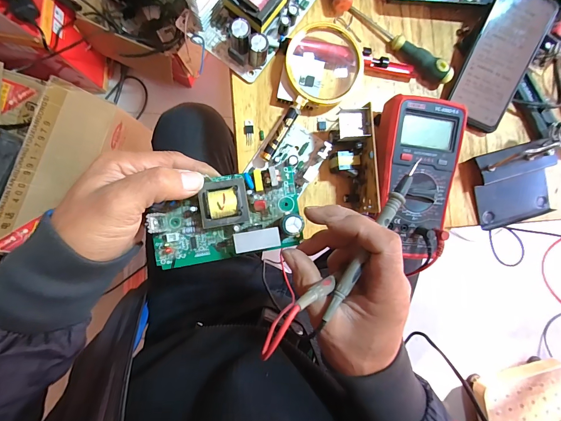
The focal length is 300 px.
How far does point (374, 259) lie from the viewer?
21.3cm

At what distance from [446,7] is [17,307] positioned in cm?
53.7

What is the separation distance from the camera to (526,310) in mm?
1028

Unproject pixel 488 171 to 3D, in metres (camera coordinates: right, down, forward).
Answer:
(0.256, -0.048, 0.367)

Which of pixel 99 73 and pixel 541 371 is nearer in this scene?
pixel 99 73

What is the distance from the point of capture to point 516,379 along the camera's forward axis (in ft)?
3.193

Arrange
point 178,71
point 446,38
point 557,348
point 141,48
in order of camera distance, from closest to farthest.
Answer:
1. point 446,38
2. point 141,48
3. point 178,71
4. point 557,348

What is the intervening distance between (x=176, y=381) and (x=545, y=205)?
0.496m

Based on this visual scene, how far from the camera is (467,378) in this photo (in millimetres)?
987

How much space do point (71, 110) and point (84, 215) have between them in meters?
0.447

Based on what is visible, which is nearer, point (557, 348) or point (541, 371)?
point (541, 371)

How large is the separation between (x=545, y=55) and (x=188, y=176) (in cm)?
45.6

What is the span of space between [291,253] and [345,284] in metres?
0.047

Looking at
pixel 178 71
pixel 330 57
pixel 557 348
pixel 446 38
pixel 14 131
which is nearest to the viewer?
pixel 330 57

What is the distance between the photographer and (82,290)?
0.770 feet

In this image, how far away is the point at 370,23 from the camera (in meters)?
0.375

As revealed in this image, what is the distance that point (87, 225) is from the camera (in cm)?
20.4

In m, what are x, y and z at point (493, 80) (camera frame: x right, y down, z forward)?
(0.265, -0.162, 0.367)

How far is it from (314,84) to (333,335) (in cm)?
27.2

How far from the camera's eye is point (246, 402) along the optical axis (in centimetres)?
23.3

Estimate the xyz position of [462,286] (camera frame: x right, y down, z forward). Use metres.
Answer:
(0.625, 0.261, 1.033)

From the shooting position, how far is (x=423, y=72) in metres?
0.374
